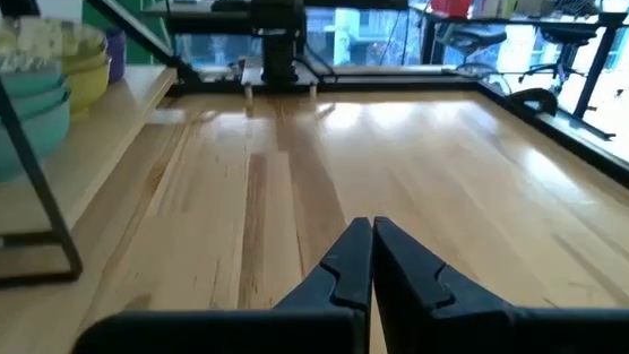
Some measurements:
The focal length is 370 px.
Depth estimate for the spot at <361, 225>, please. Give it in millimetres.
97 mm.
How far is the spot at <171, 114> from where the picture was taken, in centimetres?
53.9 cm.
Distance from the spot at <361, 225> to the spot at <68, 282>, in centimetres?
25.9 cm.
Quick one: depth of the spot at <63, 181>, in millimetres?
294 mm.
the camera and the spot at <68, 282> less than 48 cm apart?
Yes.
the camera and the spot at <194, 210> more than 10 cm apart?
Yes.
